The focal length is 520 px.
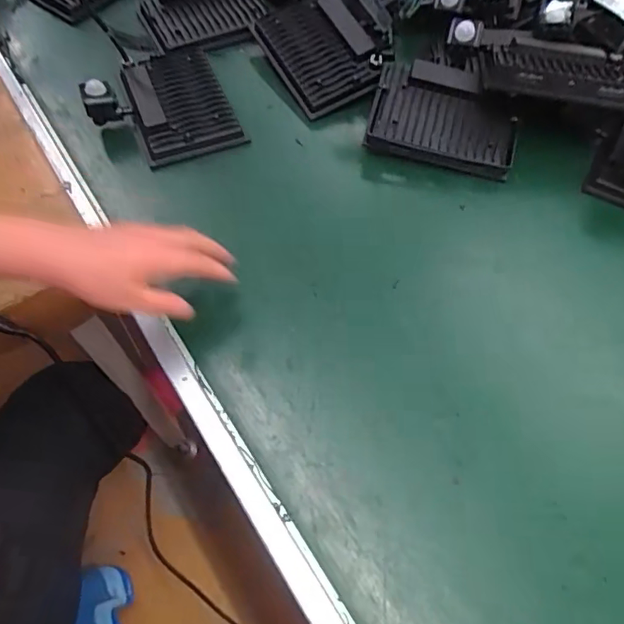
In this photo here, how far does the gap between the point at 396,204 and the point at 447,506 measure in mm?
358

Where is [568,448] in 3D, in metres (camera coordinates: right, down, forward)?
(0.239, 0.127, 0.480)

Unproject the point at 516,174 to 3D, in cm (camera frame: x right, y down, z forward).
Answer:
(25.1, -16.8, 63.6)

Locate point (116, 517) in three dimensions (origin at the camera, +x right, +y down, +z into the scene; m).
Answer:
(-0.418, 0.441, 1.117)

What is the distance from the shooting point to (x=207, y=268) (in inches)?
18.89

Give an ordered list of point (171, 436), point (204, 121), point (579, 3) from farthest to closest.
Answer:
point (171, 436) > point (579, 3) > point (204, 121)

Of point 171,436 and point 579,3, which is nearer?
point 579,3

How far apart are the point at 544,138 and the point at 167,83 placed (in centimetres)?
49.0

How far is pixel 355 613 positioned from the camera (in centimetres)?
41.5

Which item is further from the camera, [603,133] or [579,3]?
[579,3]

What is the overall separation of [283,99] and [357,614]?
0.616 meters

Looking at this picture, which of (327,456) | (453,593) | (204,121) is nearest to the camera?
(453,593)

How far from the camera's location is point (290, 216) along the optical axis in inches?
24.32

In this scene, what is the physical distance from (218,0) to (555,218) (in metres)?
0.578

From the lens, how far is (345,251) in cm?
59.5

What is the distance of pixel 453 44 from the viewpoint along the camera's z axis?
25.56 inches

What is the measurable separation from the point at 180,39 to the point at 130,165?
0.222 m

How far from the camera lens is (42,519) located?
691mm

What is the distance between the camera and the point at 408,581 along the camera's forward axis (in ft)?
1.398

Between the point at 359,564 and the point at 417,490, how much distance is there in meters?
0.080

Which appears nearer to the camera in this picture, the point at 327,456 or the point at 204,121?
the point at 327,456

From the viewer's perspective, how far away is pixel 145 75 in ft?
2.226

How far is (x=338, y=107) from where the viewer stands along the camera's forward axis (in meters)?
0.697
